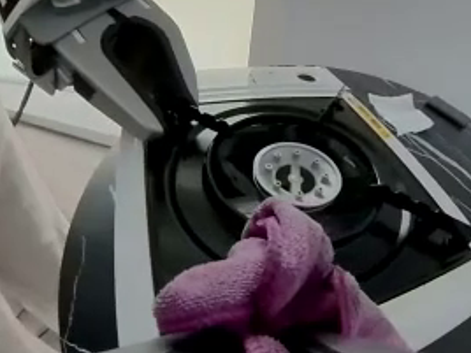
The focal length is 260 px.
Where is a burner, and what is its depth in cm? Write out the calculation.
Pixel: (294, 172)
Edges: (254, 158), (340, 189)
Size in pixels = √((340 - 254)² + (189 - 158)²) = 91 px
True size ≈ 6.9 cm
Distance from the camera = focal length · true size / size in pixels = 260 · 6.9 / 91 = 19.7 cm
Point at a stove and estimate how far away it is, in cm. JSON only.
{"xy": [287, 136], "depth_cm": 22.8}
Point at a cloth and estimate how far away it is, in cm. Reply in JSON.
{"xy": [278, 278], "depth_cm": 9.4}
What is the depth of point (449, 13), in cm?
56.5
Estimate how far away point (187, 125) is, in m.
0.217
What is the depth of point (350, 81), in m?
0.524
